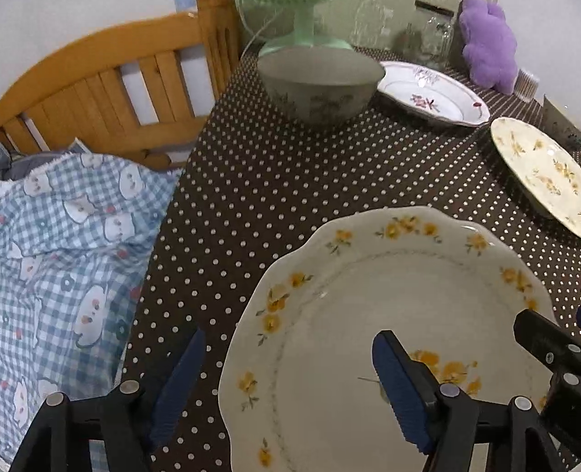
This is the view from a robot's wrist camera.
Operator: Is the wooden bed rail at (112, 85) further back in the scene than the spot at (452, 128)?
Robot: Yep
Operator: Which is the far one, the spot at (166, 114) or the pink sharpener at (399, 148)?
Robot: Not in this picture
